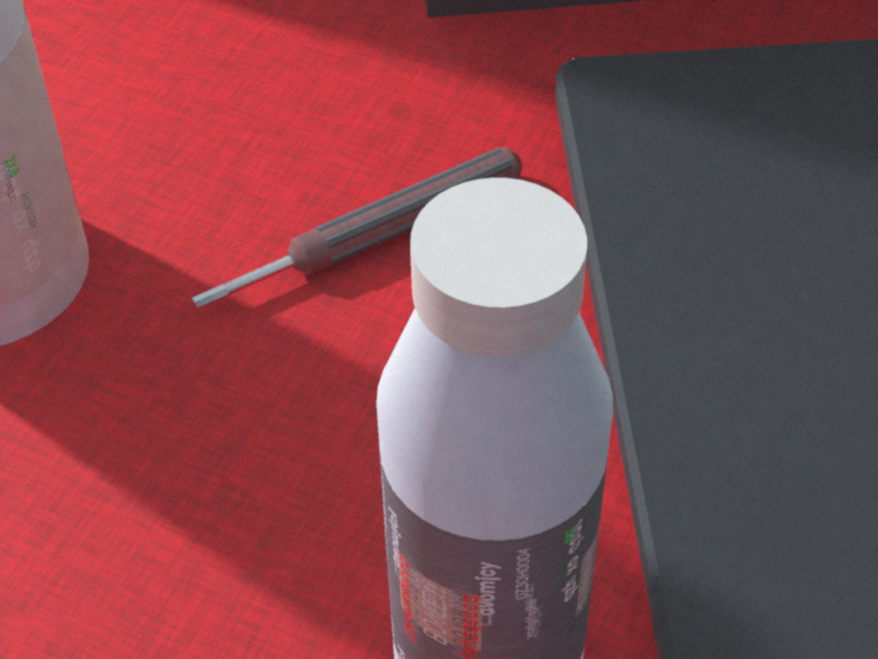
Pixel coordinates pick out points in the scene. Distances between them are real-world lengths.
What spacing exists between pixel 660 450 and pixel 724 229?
0.08 m

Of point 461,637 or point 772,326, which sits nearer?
point 461,637

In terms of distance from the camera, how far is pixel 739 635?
0.37 m

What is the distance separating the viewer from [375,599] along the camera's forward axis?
15.41 inches

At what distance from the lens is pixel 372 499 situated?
41.0 cm

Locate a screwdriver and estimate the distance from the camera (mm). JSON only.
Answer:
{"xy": [370, 223], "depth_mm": 458}

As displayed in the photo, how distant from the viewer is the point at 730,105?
48.7cm

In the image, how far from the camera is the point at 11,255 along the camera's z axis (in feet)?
1.39

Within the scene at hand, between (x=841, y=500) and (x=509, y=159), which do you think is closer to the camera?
(x=841, y=500)

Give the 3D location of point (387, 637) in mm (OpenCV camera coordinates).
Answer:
(-12, 75, 385)

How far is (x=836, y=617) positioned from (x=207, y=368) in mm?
180

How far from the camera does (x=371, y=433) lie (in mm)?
424

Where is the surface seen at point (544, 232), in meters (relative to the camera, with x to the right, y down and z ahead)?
(0.018, -0.017, 0.271)

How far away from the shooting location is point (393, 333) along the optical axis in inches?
17.56

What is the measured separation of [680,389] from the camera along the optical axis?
1.368ft

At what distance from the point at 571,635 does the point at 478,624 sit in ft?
0.10

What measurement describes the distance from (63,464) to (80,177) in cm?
10.8

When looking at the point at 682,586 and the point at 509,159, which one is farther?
the point at 509,159
